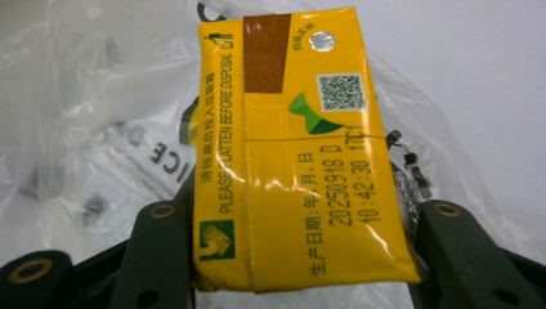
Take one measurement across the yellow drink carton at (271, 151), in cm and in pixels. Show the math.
Actual size ~ 4.8 cm
Edge pixels: (197, 157), (386, 144)
Size in pixels = sqrt((386 - 197)**2 + (157 - 144)**2) = 189 px
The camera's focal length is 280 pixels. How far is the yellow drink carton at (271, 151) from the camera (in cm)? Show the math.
Distance = focal length * actual size / size in pixels = 280 * 4.8 / 189 = 7.1 cm
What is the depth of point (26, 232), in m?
0.184
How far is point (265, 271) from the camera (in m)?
0.062
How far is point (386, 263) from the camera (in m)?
0.062
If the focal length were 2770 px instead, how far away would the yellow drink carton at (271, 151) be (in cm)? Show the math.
Distance = focal length * actual size / size in pixels = 2770 * 4.8 / 189 = 70.3 cm
